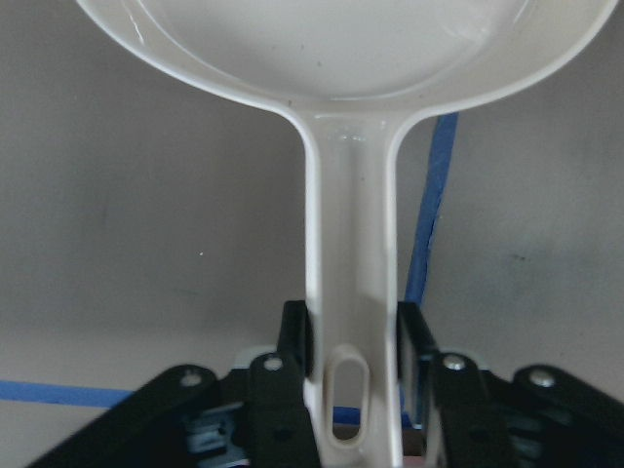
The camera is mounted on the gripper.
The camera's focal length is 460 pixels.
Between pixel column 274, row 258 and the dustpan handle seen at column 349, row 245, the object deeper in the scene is pixel column 274, row 258.
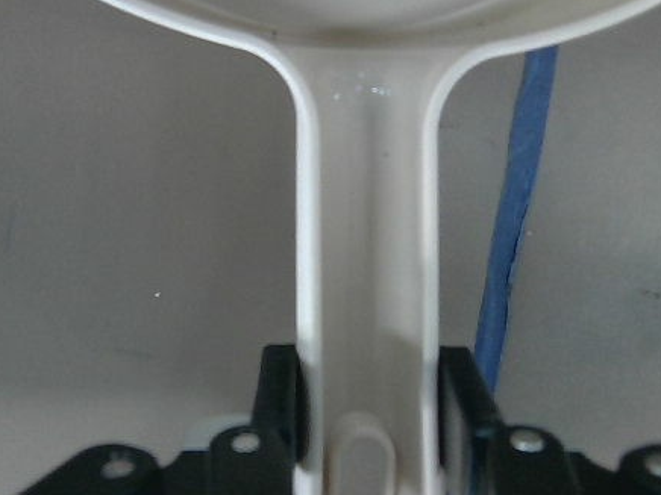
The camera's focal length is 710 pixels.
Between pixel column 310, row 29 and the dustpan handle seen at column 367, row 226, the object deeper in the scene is pixel column 310, row 29.
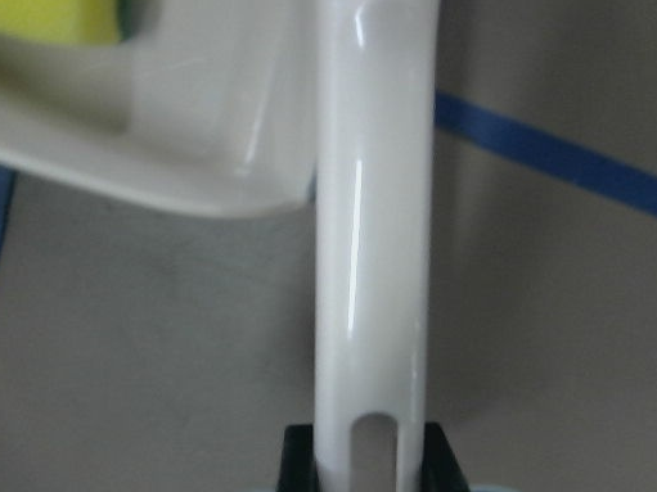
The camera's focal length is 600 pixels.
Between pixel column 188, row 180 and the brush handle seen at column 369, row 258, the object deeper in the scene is pixel column 188, row 180.
